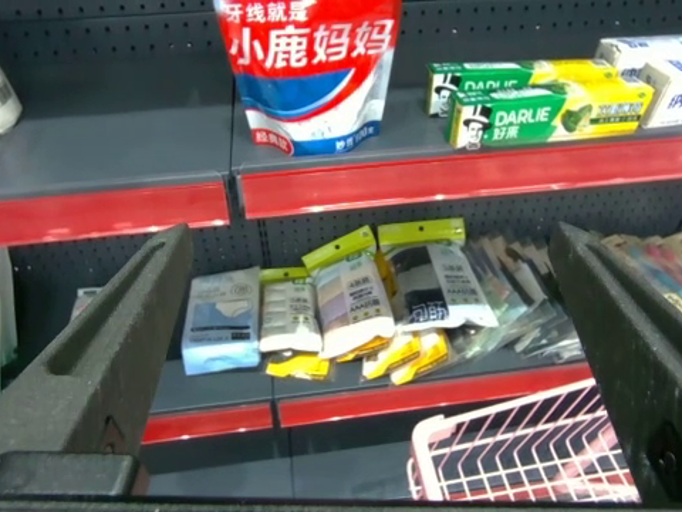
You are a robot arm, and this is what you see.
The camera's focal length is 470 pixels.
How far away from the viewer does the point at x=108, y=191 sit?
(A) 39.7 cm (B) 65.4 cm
(A) 39.7 cm
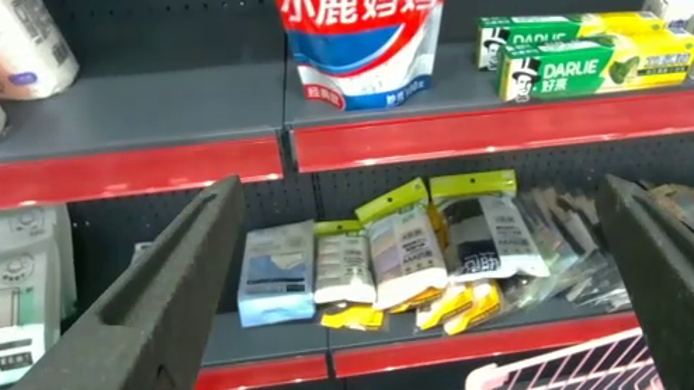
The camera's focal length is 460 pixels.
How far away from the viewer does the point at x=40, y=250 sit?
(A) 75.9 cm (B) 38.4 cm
(A) 75.9 cm
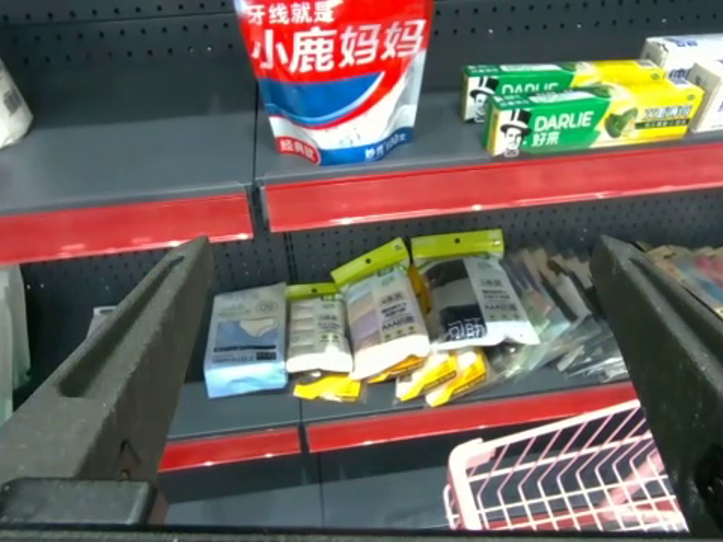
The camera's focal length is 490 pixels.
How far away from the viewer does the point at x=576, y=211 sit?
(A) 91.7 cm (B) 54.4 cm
(A) 91.7 cm
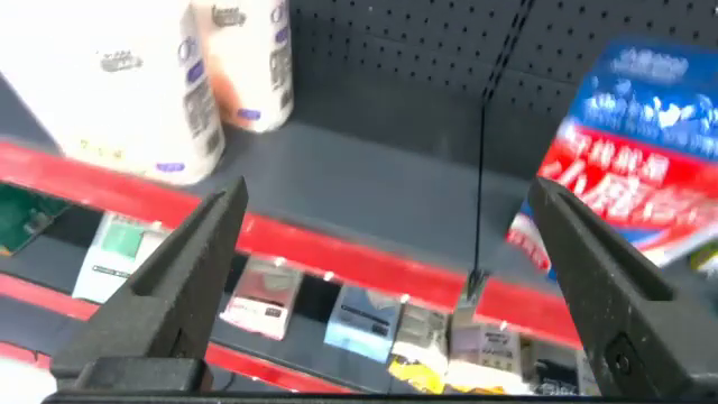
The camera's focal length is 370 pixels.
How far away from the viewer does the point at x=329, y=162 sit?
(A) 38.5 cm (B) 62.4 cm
(A) 38.5 cm
